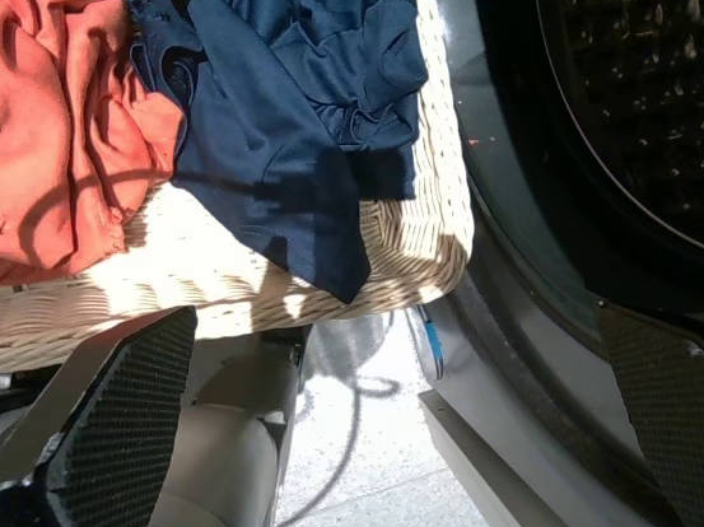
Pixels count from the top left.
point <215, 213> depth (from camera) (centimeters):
28
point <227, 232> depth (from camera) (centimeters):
29
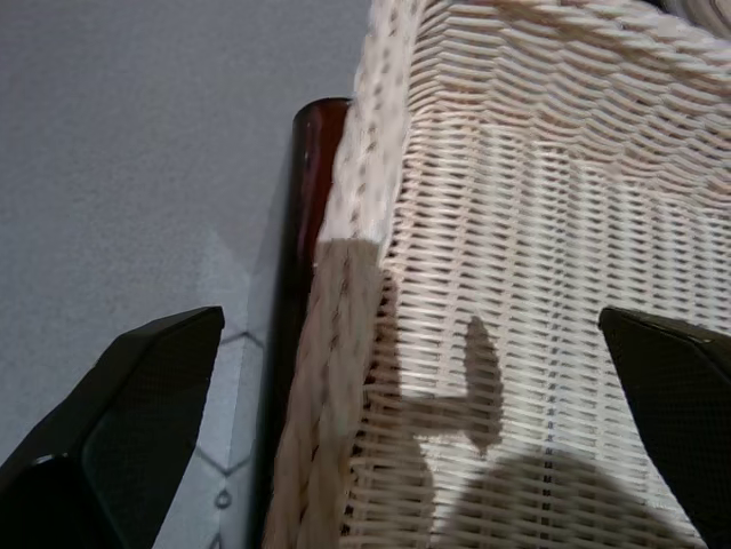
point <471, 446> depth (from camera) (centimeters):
18
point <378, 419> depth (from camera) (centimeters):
18
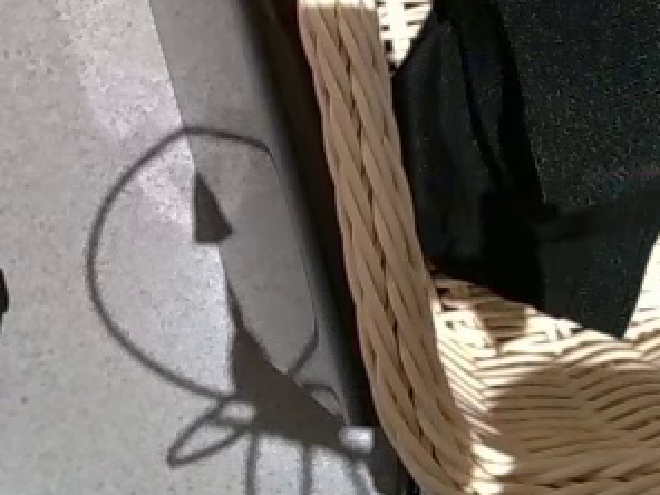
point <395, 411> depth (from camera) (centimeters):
21
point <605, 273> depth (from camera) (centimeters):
26
